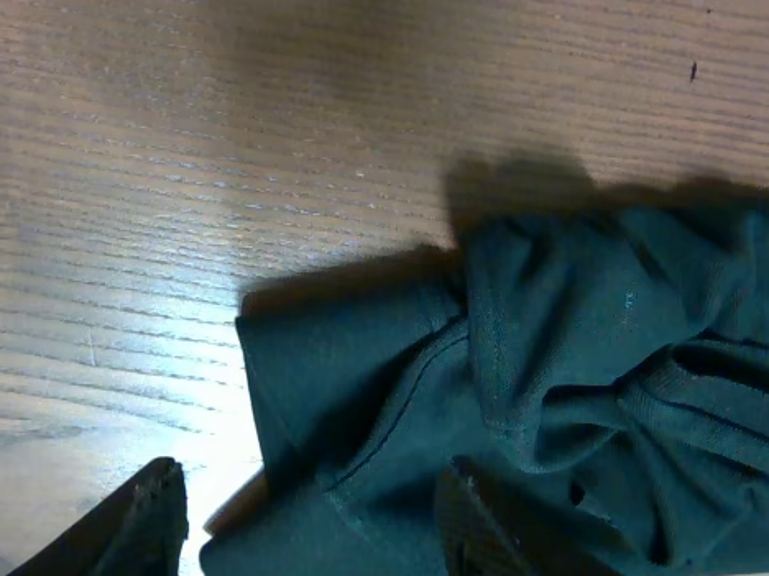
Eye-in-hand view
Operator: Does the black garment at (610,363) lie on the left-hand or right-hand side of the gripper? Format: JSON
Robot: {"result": "right"}
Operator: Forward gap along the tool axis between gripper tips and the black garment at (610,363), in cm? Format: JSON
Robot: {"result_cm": 6.6}
